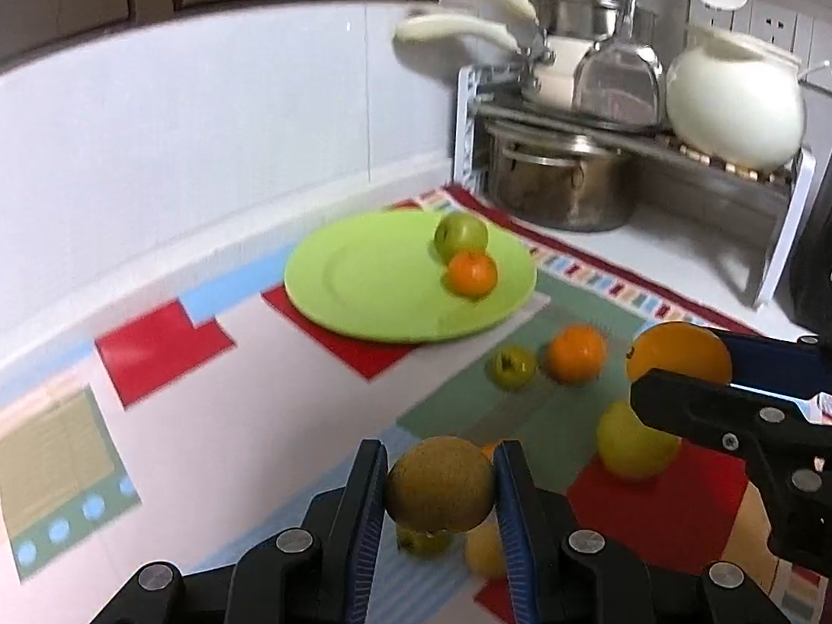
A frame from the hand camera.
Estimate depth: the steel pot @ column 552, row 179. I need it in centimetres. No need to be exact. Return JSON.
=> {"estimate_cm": 48}
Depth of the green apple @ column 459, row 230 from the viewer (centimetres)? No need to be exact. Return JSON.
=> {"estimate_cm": 41}
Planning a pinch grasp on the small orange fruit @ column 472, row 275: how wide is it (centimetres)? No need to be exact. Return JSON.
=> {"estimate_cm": 4}
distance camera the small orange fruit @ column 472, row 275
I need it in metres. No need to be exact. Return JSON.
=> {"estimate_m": 0.38}
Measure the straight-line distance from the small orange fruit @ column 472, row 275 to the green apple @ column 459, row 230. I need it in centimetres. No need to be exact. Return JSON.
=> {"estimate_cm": 6}
